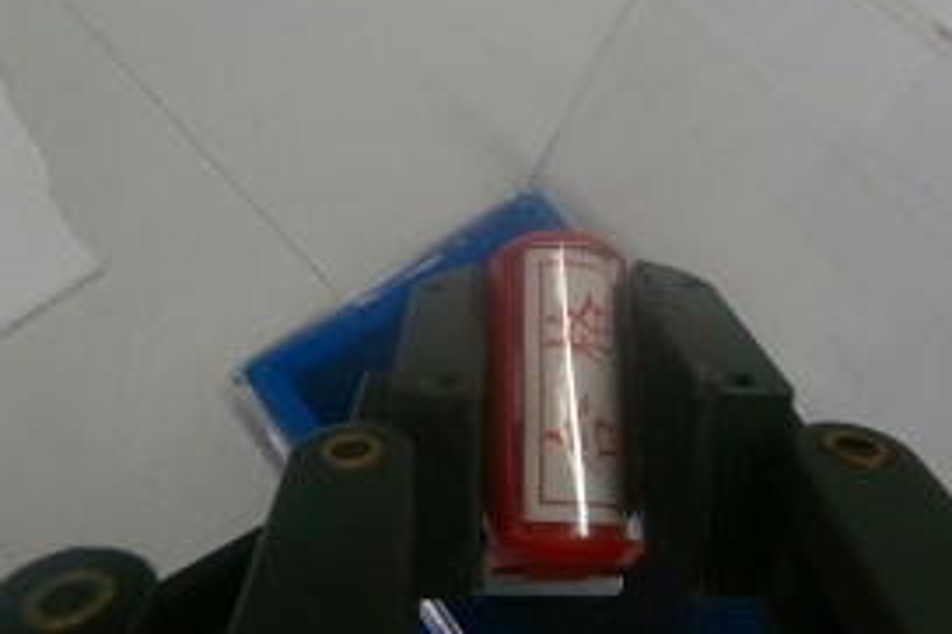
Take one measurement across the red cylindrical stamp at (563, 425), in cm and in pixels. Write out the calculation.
Physical size ~ 4.1 cm
Endpoints: (563, 232), (563, 576)
Size in the image = 576 - 232 = 344 px
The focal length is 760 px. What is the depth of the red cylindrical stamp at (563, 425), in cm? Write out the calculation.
Depth = focal length * physical size / size in the image = 760 * 4.1 / 344 = 9.1 cm
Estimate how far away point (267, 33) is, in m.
0.233
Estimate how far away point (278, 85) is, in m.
0.224
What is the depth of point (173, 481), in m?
0.172
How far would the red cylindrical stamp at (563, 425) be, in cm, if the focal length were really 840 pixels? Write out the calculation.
Depth = focal length * physical size / size in the image = 840 * 4.1 / 344 = 10.0 cm
